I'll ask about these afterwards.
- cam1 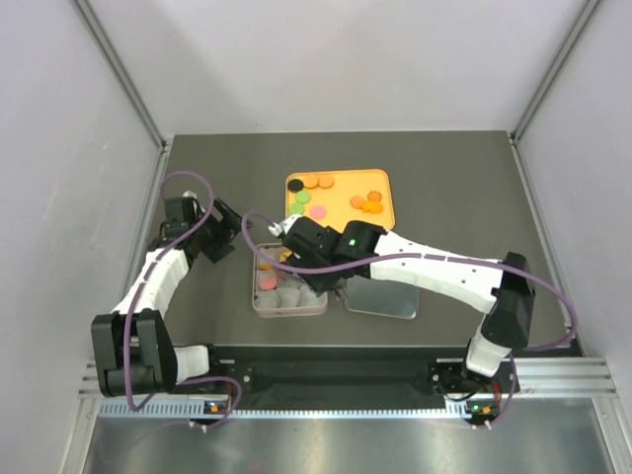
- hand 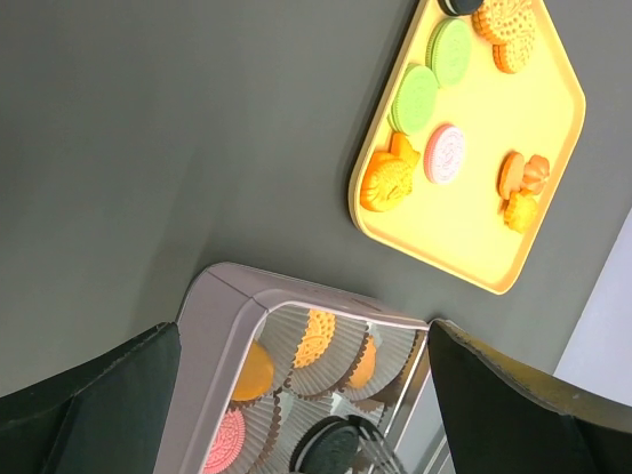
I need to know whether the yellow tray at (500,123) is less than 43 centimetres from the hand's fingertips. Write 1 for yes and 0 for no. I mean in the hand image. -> 1
